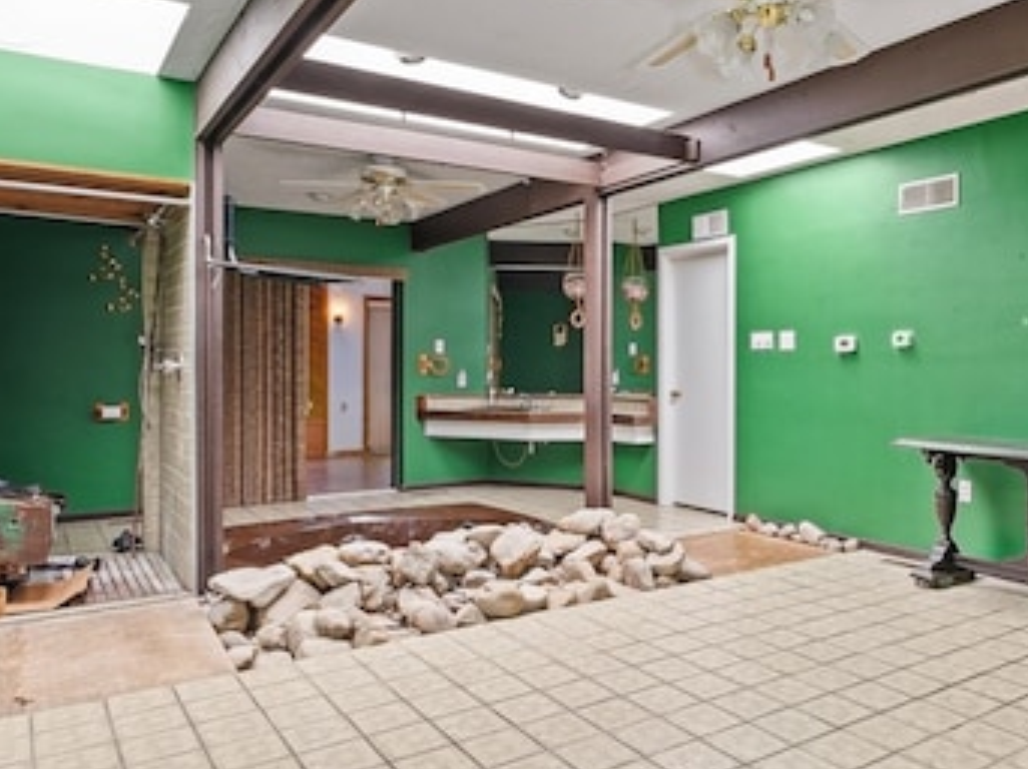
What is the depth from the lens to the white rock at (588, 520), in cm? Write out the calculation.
Edge pixels: (556, 522), (608, 522)
Physical size parallel to the image plane ≈ 32.9 cm
Apparent size = 608 − 556 = 52 px
Focal length ≈ 830 px
Distance from the camera = focal length × physical size ÷ apparent size = 830 × 32.9 ÷ 52 = 525.1 cm
